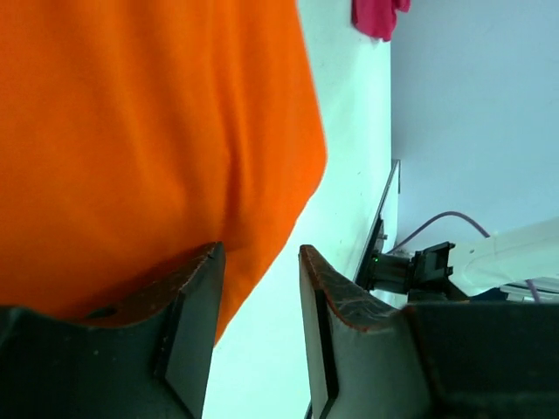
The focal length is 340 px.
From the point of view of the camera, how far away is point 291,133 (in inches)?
7.22

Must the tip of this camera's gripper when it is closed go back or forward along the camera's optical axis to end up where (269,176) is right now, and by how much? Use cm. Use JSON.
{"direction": "forward", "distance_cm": 2.6}

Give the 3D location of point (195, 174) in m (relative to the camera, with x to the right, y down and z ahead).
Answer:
(-0.030, -0.015, 0.135)

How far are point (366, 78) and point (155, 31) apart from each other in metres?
0.393

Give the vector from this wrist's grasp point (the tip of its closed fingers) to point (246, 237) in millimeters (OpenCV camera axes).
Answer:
(-8, -4, 21)

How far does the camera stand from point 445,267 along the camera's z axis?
493 millimetres

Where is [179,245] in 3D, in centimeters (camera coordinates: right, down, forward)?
(-3.7, 1.3, 13.5)

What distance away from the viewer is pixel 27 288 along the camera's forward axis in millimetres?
87

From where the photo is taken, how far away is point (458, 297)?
1.611ft

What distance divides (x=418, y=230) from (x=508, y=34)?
44.2 centimetres

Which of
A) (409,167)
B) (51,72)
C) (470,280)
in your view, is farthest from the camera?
(409,167)

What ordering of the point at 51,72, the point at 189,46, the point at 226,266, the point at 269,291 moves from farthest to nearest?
the point at 269,291
the point at 226,266
the point at 189,46
the point at 51,72

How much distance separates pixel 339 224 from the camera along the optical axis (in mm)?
402

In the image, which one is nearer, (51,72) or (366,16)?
(51,72)

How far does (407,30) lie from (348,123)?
0.323m

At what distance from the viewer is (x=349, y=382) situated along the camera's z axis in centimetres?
6.5

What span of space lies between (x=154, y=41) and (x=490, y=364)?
11.5cm

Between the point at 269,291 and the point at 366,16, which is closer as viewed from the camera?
the point at 269,291

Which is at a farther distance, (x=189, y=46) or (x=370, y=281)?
(x=370, y=281)

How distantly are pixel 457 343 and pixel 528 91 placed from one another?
0.717 m

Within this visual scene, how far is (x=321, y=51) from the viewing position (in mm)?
292

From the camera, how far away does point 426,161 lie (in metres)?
0.727

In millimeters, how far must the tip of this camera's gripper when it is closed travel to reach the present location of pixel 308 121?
91

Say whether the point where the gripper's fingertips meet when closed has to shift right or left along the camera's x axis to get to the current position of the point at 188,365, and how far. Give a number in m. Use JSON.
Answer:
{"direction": "left", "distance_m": 0.020}

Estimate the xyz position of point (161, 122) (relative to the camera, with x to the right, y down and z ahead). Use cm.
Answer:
(-3.8, -3.1, 11.6)

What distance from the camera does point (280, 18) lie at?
0.530ft

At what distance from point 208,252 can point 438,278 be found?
1.487 feet
